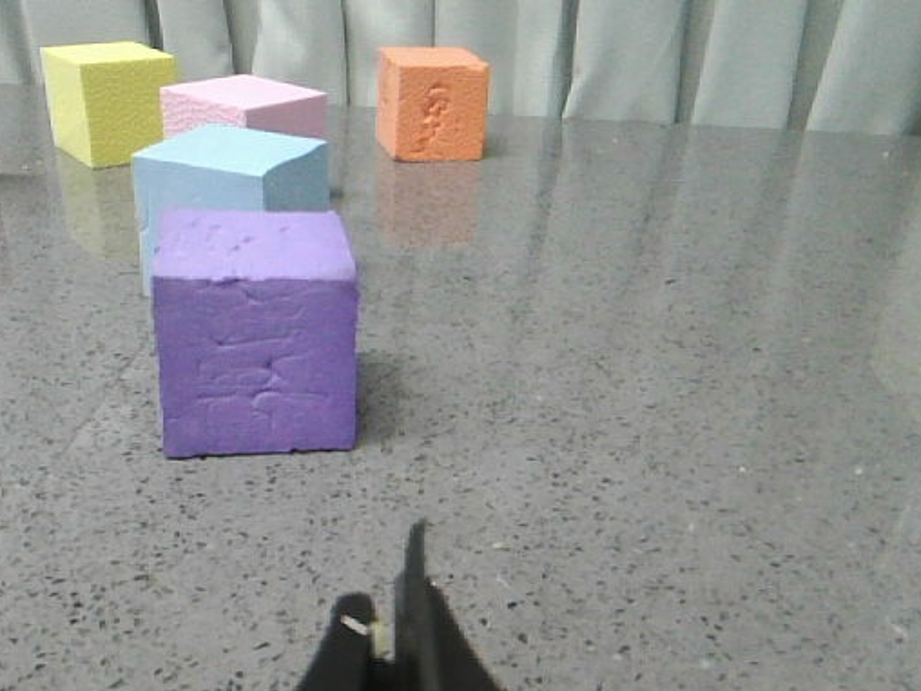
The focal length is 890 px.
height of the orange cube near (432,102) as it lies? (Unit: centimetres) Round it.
6 cm

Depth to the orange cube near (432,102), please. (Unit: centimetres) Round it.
57 cm

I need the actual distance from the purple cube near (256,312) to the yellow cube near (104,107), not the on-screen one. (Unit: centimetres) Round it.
34 cm

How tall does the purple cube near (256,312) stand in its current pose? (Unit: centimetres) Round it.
6 cm

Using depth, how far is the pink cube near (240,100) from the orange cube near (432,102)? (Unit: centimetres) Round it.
17 cm

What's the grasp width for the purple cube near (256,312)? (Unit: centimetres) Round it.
6 cm

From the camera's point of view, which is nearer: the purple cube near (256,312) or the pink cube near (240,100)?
The purple cube

